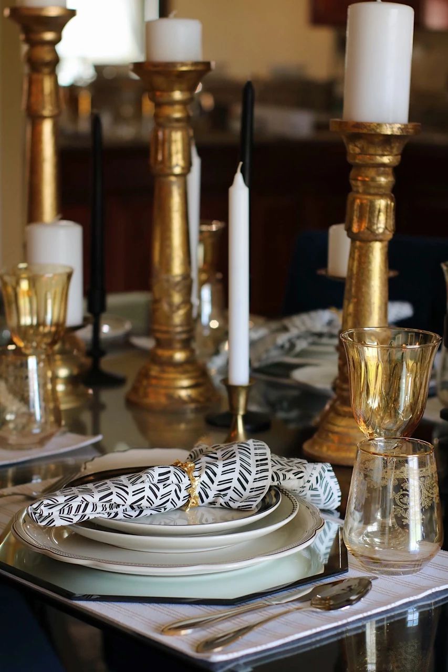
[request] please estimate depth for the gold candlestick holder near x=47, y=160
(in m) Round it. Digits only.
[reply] 2.2
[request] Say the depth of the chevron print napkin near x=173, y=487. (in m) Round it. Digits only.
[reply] 1.4
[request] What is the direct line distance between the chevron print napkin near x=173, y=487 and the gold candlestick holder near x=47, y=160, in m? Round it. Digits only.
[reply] 0.9
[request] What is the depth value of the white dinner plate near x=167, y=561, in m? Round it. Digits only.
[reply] 1.3
